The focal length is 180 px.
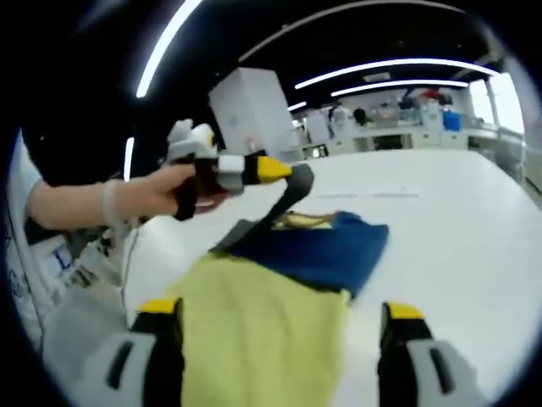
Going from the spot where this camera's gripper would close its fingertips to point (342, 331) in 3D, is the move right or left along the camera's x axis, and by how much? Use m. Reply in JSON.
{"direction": "right", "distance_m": 0.054}

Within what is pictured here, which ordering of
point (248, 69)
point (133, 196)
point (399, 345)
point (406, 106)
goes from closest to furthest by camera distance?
point (399, 345) < point (133, 196) < point (248, 69) < point (406, 106)

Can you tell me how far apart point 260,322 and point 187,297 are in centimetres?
16.4

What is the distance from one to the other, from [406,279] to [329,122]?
259.7cm

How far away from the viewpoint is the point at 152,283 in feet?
1.138

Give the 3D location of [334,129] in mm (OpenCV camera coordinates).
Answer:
(773, -1252, 2189)

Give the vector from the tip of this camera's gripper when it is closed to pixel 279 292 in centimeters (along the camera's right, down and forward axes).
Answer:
(-1.1, 4.6, 9.8)

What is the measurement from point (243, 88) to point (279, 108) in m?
0.827

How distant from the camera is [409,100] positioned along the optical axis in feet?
12.034

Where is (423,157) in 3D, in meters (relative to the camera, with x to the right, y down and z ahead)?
(0.622, -0.264, 0.547)

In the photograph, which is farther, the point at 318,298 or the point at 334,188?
the point at 334,188

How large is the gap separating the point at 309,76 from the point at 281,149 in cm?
297.2

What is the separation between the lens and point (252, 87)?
2421mm

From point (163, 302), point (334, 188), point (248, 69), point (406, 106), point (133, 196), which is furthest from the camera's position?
point (406, 106)

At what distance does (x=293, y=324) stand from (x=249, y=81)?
3.333 metres

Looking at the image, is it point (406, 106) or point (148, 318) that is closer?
point (148, 318)

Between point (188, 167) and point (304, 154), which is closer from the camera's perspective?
point (188, 167)

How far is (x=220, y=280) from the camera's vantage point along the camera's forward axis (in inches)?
11.35

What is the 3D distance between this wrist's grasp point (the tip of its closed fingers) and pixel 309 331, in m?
0.075

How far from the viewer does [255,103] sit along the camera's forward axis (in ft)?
8.153

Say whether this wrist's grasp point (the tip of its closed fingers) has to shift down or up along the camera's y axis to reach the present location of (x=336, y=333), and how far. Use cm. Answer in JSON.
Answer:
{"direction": "down", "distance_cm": 6.1}

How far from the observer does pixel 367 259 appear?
0.219 m

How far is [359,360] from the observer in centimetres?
11.2

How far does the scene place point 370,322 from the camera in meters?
0.145

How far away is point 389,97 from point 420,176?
672.5 centimetres

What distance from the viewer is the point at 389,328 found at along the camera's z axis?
0.225ft

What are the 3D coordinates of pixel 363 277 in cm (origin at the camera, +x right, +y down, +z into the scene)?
(10.4, 7.3, 19.3)
